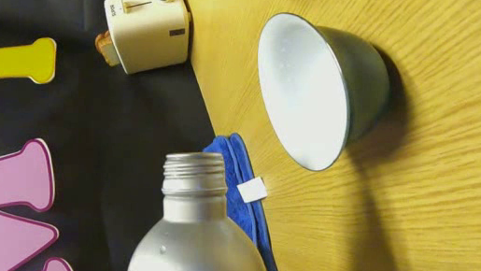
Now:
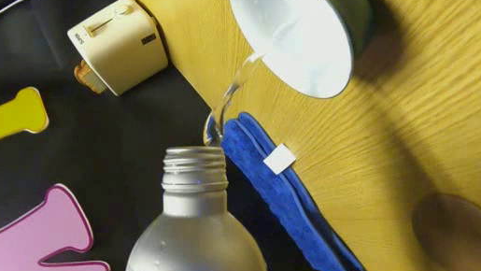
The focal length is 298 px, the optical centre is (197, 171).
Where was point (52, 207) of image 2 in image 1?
[25, 159]
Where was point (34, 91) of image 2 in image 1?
[52, 43]
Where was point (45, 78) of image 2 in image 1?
[66, 35]
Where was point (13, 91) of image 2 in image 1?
[33, 37]
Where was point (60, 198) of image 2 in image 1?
[36, 153]
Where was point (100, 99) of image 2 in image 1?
[109, 71]
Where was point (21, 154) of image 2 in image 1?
[16, 99]
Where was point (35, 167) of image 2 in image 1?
[23, 116]
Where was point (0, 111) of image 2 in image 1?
[13, 52]
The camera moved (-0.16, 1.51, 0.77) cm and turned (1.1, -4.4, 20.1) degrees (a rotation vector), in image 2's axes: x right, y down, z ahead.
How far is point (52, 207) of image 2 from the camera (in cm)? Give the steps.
In image 1: (25, 159)
Lens distortion: too large to triangulate
Depth by eye: about 46.3 cm
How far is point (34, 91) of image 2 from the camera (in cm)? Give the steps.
In image 1: (52, 43)
Lens distortion: too large to triangulate
Depth by eye: about 51.9 cm
